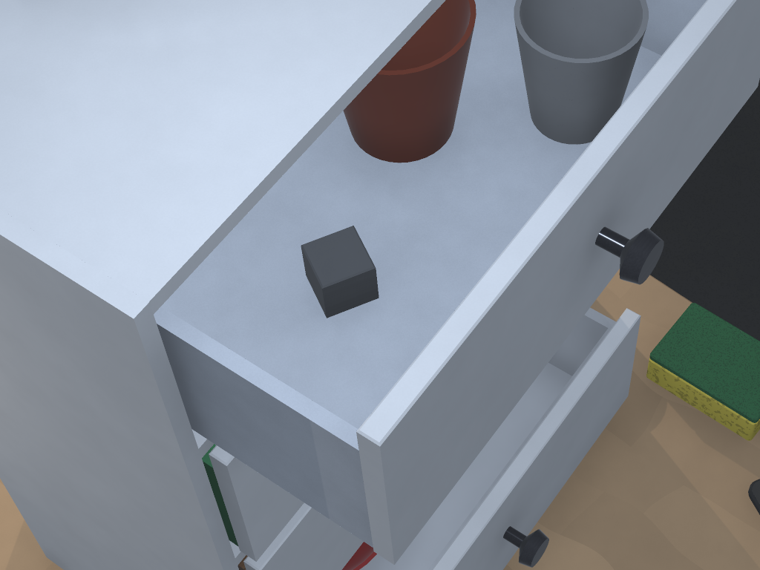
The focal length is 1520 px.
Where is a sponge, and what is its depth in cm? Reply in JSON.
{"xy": [711, 369], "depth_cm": 119.4}
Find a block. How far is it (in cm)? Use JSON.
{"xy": [340, 271], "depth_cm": 77.0}
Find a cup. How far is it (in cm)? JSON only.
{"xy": [577, 84], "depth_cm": 79.1}
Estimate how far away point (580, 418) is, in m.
1.108
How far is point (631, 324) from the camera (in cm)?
110.9
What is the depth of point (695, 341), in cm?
120.9
